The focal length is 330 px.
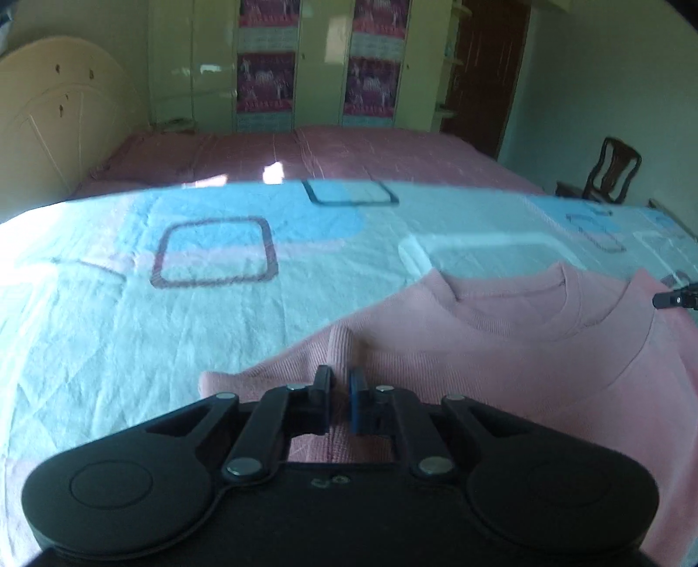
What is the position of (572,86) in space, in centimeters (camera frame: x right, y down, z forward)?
(208.0, -189.8, 190.3)

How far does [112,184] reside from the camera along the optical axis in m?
0.885

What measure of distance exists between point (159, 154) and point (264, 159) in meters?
0.485

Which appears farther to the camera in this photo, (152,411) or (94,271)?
(94,271)

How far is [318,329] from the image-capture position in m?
0.205

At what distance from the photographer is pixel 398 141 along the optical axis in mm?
1460

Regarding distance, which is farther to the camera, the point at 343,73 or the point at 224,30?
the point at 343,73

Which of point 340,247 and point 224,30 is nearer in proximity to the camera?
point 340,247

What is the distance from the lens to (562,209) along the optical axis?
1.503 feet

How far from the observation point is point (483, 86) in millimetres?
2458

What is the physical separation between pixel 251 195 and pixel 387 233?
158 millimetres

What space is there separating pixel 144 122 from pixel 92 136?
0.798 meters

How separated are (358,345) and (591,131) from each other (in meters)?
3.062

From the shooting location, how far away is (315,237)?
0.291 meters

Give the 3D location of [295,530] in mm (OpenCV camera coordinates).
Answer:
(-8, 38, 43)

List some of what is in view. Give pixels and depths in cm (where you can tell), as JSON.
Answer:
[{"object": "patterned bedsheet", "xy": [131, 314], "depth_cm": 19.3}, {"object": "dark chair", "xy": [611, 175]}, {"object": "small pink knit sweater", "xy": [502, 358], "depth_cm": 20.0}]

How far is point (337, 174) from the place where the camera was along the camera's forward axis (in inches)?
40.04

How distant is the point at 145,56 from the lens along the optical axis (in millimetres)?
1336
